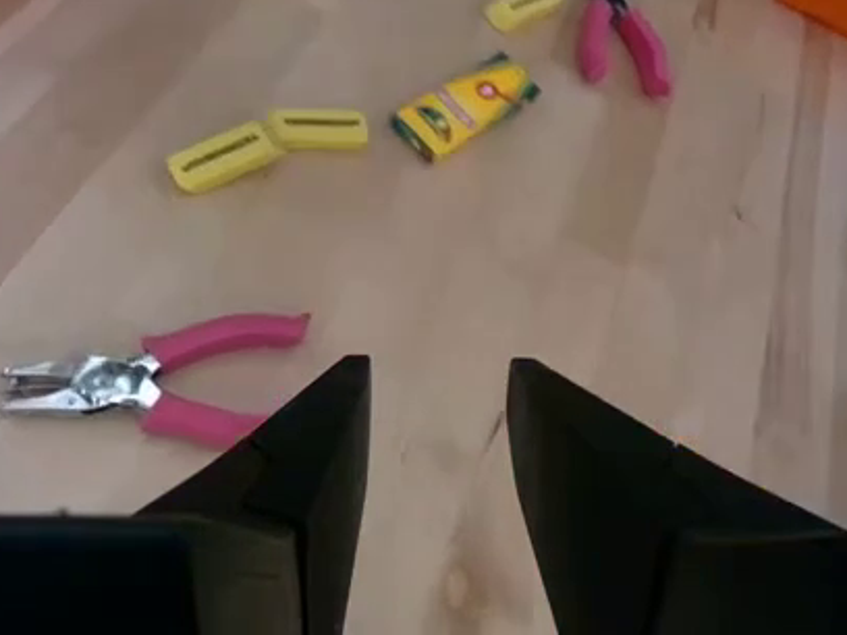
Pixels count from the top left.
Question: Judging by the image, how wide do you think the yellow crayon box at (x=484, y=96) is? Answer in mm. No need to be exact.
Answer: 36 mm

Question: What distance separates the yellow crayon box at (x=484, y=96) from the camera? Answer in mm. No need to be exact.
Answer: 419 mm

